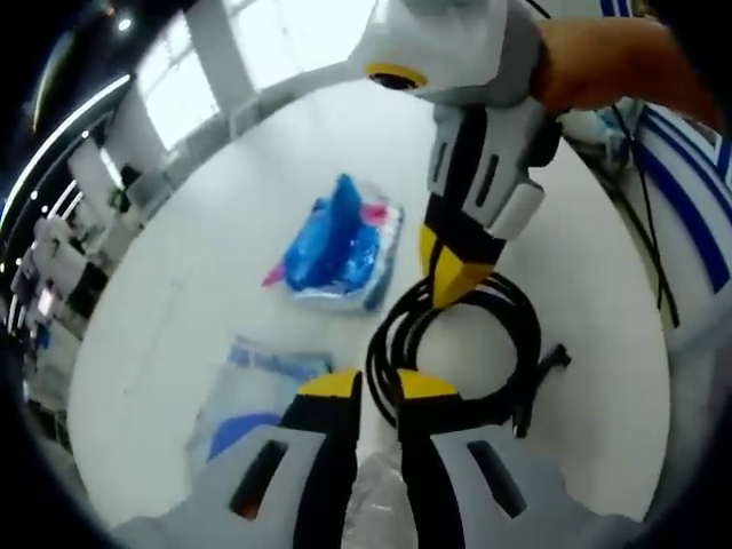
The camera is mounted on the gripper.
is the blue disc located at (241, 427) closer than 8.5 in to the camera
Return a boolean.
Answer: True
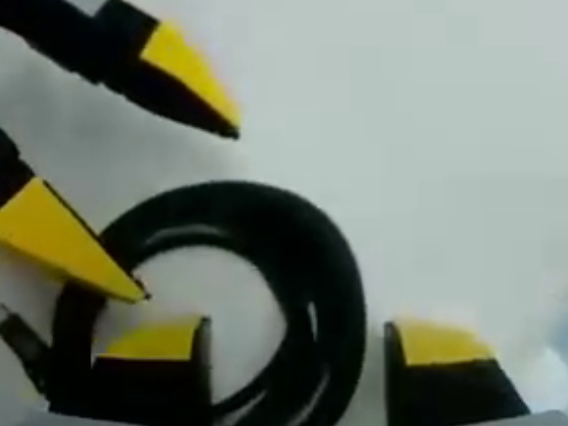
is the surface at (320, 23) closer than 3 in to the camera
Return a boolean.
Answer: False
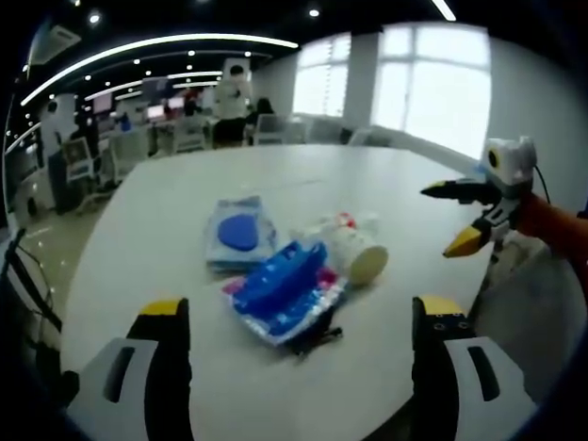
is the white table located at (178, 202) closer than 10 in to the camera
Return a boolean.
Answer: False
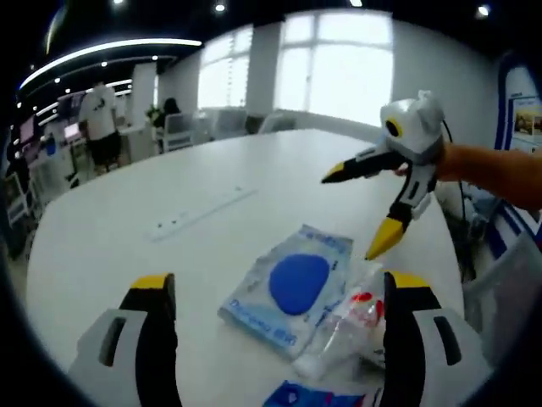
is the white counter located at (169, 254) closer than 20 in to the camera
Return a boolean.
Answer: True
